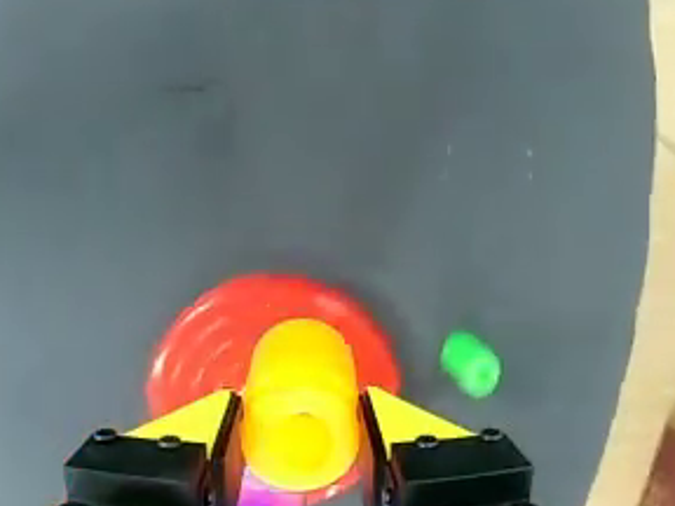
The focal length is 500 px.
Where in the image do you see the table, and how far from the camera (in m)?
(301, 22), 0.311 m

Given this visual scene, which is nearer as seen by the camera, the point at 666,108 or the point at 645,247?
the point at 645,247

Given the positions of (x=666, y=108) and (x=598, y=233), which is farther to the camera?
(x=666, y=108)

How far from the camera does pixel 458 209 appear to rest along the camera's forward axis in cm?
32.8

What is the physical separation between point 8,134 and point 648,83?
49.9 centimetres

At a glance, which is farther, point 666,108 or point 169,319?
point 666,108

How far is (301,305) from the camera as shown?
31.7 cm

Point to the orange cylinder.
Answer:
(301, 385)

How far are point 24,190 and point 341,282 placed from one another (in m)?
0.244

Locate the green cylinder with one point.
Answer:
(467, 364)

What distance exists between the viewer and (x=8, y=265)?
32.0 cm

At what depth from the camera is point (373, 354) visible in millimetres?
322

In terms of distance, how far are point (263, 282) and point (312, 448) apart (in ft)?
0.733

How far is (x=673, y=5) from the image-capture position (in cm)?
100.9

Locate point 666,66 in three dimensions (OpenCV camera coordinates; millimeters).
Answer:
(875, -470, 1027)

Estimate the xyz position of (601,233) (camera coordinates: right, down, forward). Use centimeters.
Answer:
(19.5, -1.2, 33.1)

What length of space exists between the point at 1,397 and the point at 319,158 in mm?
325

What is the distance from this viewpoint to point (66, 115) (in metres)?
0.311

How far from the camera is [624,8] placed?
312mm

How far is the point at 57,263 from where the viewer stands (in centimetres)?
32.2
